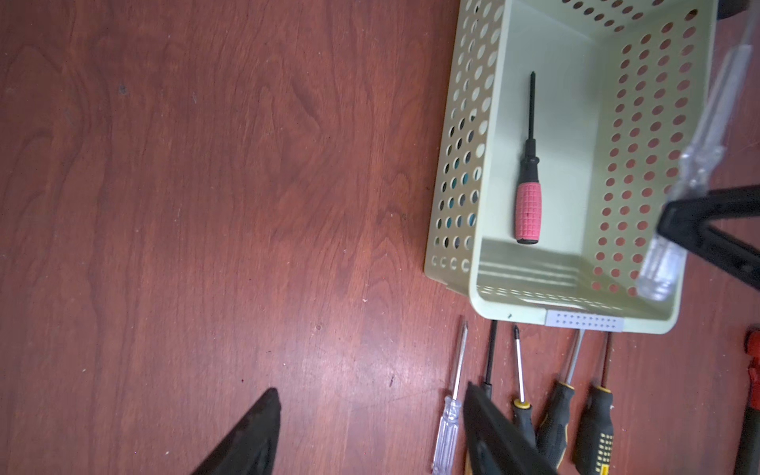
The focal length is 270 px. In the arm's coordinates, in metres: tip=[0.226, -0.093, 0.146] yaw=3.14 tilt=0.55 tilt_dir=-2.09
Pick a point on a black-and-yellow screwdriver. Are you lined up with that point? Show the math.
Black-and-yellow screwdriver: pixel (592, 452)
Where the gripper would land: (329, 305)
Gap right in the image ≈ 0.278 m
Gap up in the image ≈ -0.166 m
Image right, in the arm's axes = (cos(yaw), sin(yaw)) = (cos(3.14), sin(3.14)) = (-1.000, 0.002)
Image up, in the arm's axes = (-sin(yaw), cos(yaw)) = (-0.002, -1.000)
Move = gap right · image right + gap up · image up = 0.278 · (-1.000, 0.002) + (-0.166) · (-0.002, -1.000) = (-0.278, 0.167) m
Target = tip + move = (0.226, -0.093) + (-0.278, 0.167) = (-0.052, 0.074) m
Distance to move = √((-0.278)² + 0.167²) = 0.324 m
Lined up (within 0.02 m)? 0.324 ≥ 0.02, so no
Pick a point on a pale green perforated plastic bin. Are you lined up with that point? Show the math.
Pale green perforated plastic bin: pixel (618, 58)
Where the gripper would land: (329, 305)
Gap right in the image ≈ 0.309 m
Gap up in the image ≈ 0.233 m
Image right, in the arm's axes = (cos(yaw), sin(yaw)) = (cos(3.14), sin(3.14)) = (-1.000, 0.002)
Image up, in the arm's axes = (-sin(yaw), cos(yaw)) = (-0.002, -1.000)
Move = gap right · image right + gap up · image up = 0.309 · (-1.000, 0.002) + 0.233 · (-0.002, -1.000) = (-0.309, -0.232) m
Target = tip + move = (0.226, -0.093) + (-0.309, -0.232) = (-0.083, -0.325) m
Distance to move = √((-0.309)² + (-0.232)²) = 0.386 m
Lined up (within 0.02 m)? 0.386 ≥ 0.02, so no
